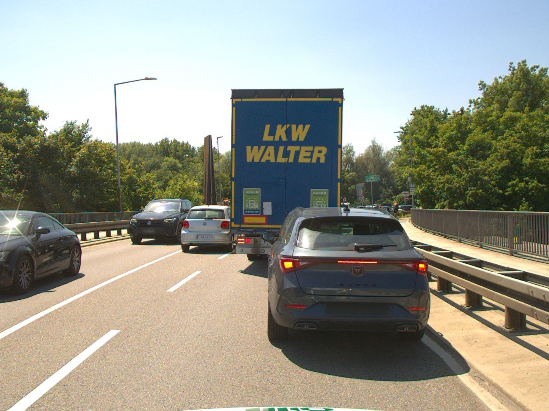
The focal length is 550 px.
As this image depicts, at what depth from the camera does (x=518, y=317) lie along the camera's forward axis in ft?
20.2

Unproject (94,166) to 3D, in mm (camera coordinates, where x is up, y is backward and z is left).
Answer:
(2345, -34775, 11363)

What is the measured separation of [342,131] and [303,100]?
110 centimetres

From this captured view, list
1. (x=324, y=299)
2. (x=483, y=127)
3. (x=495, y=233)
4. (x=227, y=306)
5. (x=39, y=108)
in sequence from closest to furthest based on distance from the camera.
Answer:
1. (x=324, y=299)
2. (x=227, y=306)
3. (x=495, y=233)
4. (x=39, y=108)
5. (x=483, y=127)

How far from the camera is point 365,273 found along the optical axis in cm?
529

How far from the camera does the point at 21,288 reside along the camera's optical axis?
30.3 ft

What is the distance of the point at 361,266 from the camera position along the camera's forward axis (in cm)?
535

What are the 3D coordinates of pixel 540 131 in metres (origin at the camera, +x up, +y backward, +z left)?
(6.68, -52.89, -25.09)

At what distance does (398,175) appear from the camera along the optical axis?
2365 inches

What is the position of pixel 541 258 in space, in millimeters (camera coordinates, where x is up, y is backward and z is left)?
(-1089, -12212, -5812)

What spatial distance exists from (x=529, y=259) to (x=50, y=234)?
9868 millimetres

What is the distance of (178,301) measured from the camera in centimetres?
863

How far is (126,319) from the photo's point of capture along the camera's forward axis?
7.30 metres

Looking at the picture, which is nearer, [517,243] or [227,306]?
[227,306]

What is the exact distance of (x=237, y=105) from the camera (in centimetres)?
1276

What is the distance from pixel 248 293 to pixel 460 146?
44.2 meters

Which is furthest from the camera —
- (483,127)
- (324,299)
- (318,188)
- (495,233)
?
(483,127)

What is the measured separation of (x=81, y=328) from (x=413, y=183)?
52811 mm

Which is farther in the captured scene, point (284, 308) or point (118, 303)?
point (118, 303)

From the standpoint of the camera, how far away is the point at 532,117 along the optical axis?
172 feet

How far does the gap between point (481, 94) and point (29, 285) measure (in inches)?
2609

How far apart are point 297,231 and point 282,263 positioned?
0.41 metres
